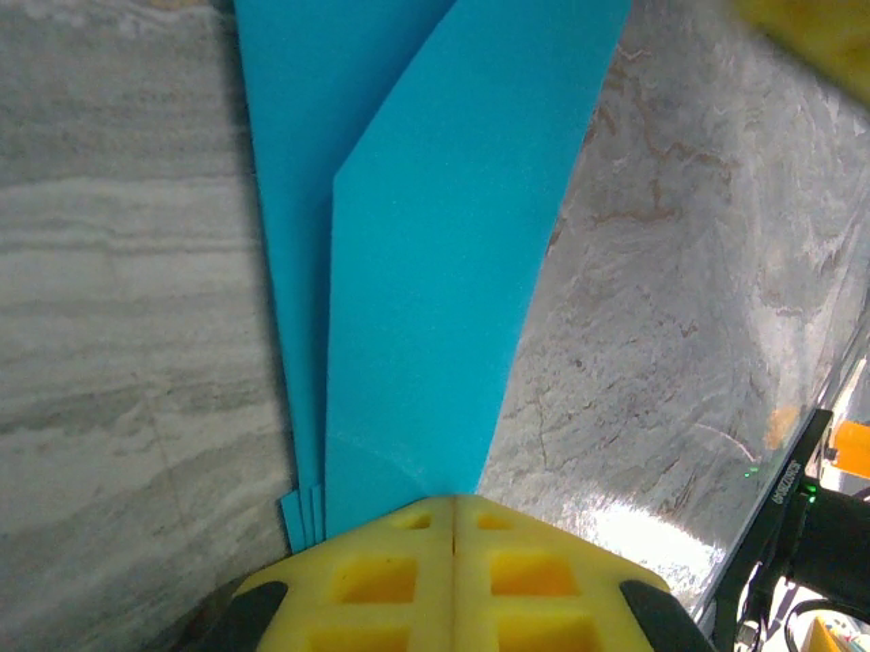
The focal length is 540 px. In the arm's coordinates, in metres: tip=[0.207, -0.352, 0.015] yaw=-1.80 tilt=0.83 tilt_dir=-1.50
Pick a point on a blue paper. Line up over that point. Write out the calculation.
Blue paper: at (451, 184)
Going straight down, the gripper lands at: (436, 520)
Offset right in the image ≈ -0.001 m
Offset up in the image ≈ 0.058 m
Image right, in the arm's axes = (cos(yaw), sin(yaw)) = (cos(-1.80), sin(-1.80)) = (-0.227, -0.974)
Image up, in the arm's axes = (-sin(yaw), cos(yaw)) = (0.974, -0.227)
Move = offset right × image right + offset up × image up = -0.001 × (-0.227, -0.974) + 0.058 × (0.974, -0.227) = (0.057, -0.012) m
Goal = tip + move = (0.207, -0.352) + (0.057, -0.012) = (0.264, -0.364) m
Distance to move = √(0.057² + (-0.012)²) = 0.058 m
Lined up before the move (within 0.02 m)? 0.058 ≥ 0.02, so no
